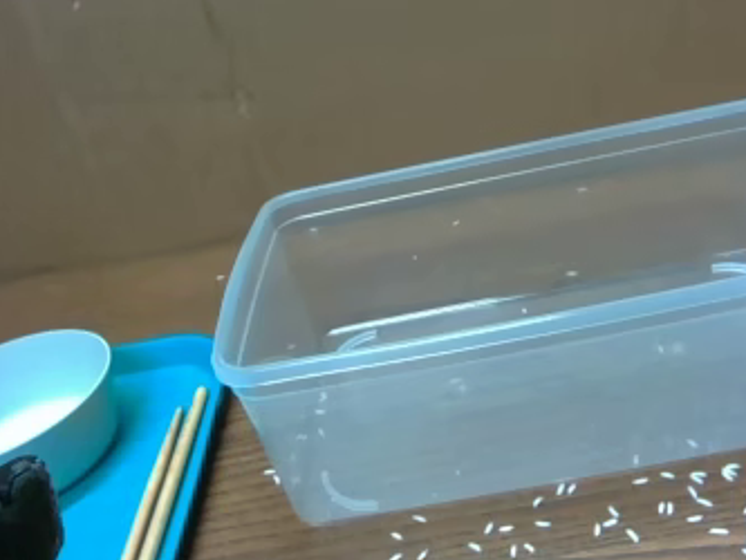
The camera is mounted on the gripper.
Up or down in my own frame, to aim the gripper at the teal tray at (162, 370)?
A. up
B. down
B.
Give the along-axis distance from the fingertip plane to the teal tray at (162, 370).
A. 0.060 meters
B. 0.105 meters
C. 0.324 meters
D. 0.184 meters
C.
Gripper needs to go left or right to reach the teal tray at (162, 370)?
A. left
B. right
A.
